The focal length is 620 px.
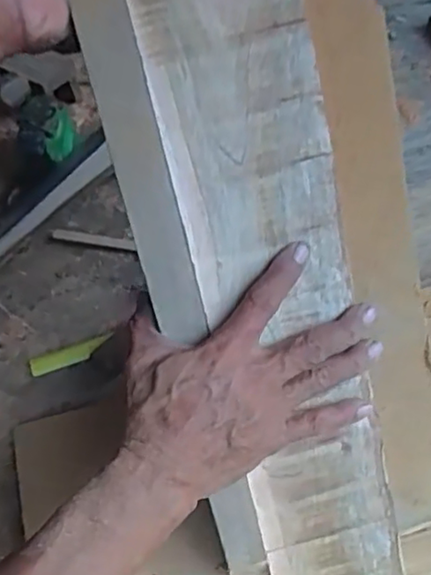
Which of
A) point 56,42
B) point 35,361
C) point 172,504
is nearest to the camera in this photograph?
point 172,504

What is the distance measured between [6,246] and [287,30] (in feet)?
1.414

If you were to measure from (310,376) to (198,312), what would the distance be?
0.082 meters

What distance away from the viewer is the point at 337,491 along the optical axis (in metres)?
0.416

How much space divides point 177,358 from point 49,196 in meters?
0.429

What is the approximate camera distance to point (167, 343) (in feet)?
1.289

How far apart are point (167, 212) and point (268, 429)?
5.78 inches

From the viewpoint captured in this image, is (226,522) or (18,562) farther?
(226,522)

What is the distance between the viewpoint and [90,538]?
1.036ft

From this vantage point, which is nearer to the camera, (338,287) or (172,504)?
(172,504)

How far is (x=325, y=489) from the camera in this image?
1.360ft

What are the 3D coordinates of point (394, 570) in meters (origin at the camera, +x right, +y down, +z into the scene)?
(0.134, 0.211, 0.425)

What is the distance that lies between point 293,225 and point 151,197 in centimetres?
8.9

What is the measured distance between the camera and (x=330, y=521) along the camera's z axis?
0.418 m

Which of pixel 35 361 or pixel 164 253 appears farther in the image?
pixel 35 361

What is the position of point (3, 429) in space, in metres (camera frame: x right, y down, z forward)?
(-0.203, 0.138, 0.590)

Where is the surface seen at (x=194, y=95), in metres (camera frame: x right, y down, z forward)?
(-0.011, -0.106, 0.399)

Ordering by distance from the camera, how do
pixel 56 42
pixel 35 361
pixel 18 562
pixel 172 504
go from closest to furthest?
1. pixel 18 562
2. pixel 172 504
3. pixel 56 42
4. pixel 35 361

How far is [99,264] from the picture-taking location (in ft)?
2.387

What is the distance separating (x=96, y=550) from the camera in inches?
12.32

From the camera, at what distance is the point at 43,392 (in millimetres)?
611

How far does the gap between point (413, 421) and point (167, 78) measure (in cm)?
27.4

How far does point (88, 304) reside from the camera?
685 mm
